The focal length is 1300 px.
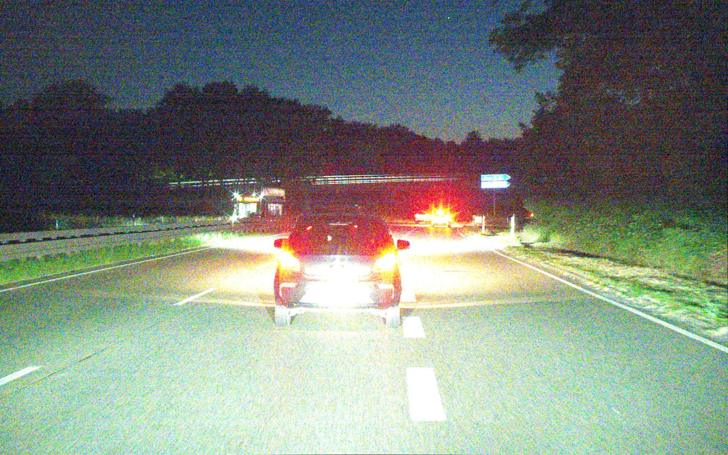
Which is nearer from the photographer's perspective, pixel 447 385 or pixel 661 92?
pixel 447 385

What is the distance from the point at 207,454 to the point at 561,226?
2040 inches

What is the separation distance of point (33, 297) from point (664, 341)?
10891mm

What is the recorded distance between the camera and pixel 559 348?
14551 mm

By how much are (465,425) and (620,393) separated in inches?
84.8

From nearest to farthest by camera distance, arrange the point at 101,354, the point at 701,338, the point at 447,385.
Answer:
the point at 447,385, the point at 101,354, the point at 701,338

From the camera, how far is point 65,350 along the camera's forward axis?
14.0m

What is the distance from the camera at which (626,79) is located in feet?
123

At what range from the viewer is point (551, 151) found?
61.1m

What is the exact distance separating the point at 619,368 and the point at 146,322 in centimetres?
708

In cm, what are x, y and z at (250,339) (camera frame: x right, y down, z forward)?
(-132, 137, 1534)

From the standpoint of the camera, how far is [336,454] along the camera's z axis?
8.18 meters

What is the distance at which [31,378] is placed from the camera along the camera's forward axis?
1163cm

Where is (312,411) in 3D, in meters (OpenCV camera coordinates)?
(-0.38, 1.45, 10.05)

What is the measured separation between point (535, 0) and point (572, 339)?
35.8 metres

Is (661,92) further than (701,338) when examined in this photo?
Yes

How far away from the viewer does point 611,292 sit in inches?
950

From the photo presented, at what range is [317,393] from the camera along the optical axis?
10877mm

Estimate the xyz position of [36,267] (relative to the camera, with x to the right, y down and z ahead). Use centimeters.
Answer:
(-674, 92, 2693)

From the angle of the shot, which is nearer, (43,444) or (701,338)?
(43,444)

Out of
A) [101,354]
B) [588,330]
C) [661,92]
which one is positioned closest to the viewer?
[101,354]

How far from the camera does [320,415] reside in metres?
9.83

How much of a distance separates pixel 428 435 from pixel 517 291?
16.1m
